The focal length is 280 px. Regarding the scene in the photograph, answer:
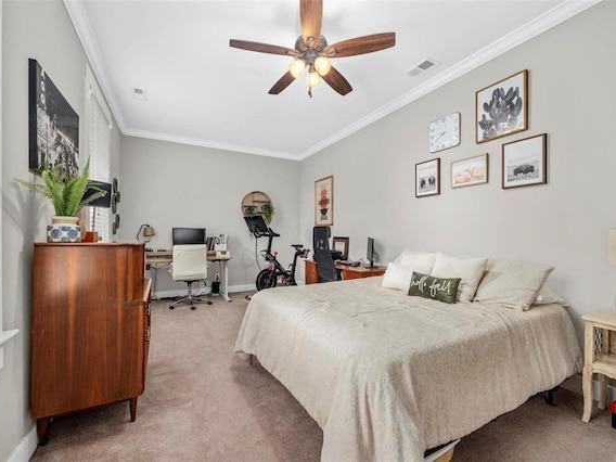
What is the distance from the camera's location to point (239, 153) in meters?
5.61

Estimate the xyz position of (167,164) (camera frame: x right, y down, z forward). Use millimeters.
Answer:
(-2565, -1213, 4960)

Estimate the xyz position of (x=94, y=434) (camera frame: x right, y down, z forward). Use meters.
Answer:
(-1.26, 1.20, 1.59)

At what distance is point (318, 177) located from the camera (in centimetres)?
561

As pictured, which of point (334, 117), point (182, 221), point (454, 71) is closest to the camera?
point (454, 71)

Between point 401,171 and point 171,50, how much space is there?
115 inches

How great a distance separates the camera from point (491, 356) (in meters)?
1.58

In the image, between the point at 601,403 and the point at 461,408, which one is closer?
the point at 461,408

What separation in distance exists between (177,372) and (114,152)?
334cm

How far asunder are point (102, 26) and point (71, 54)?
464mm

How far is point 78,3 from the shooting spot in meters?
2.05

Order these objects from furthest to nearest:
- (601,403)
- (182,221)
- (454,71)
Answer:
1. (182,221)
2. (454,71)
3. (601,403)

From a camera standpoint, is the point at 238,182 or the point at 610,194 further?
the point at 238,182

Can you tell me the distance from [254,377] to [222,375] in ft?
0.89

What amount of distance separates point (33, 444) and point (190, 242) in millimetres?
3662

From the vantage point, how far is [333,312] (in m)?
1.85

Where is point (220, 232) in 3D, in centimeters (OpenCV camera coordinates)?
(-174, 3, 543)

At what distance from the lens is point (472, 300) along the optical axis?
89.9 inches

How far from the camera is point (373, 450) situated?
1175mm

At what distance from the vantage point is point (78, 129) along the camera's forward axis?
2205 millimetres

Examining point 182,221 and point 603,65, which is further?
point 182,221

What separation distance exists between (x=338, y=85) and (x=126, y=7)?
72.2 inches

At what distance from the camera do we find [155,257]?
4382 millimetres
